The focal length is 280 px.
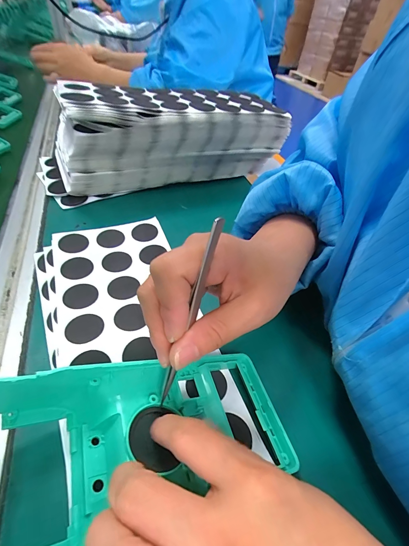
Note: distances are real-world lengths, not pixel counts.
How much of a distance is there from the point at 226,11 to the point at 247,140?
0.43 meters

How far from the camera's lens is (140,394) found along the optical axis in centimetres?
18.1

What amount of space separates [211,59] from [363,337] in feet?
2.25

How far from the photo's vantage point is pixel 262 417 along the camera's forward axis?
0.20m

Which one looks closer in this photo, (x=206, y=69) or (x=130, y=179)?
(x=130, y=179)

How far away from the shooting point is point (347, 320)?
0.18 metres

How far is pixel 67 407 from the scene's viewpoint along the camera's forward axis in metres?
0.18

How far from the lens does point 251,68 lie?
0.71m

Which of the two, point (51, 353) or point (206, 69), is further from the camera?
point (206, 69)

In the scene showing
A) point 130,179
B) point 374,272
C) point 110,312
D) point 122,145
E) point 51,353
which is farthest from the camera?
point 130,179

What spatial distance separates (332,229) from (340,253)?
2.0cm

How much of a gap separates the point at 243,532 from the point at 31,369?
0.18 m

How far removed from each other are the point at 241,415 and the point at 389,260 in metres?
0.14

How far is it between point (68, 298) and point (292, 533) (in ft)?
0.73

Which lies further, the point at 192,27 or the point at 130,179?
the point at 192,27

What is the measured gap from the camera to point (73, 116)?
291 millimetres

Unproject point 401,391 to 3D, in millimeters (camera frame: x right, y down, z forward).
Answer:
(100, 60, 144)

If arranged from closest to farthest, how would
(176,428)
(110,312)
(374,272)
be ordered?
(176,428), (374,272), (110,312)

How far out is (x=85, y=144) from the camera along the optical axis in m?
0.32

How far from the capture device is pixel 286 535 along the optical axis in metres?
0.10

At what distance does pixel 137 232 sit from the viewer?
0.32 meters

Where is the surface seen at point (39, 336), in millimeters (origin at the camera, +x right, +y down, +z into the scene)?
(-132, 51, 226)

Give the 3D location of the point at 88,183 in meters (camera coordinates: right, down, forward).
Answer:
(-0.146, -0.112, 0.355)
